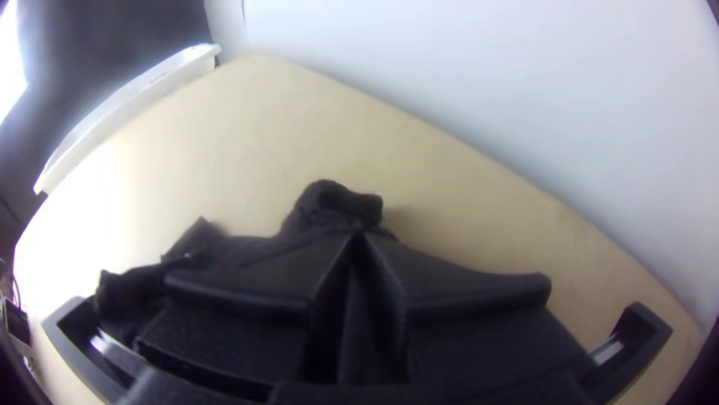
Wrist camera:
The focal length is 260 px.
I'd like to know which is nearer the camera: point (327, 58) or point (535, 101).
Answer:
point (535, 101)
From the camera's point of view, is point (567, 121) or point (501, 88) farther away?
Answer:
point (501, 88)
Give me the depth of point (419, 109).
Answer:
414 mm
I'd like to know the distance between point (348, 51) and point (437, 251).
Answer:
411 mm
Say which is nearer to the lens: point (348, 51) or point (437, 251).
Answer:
point (437, 251)
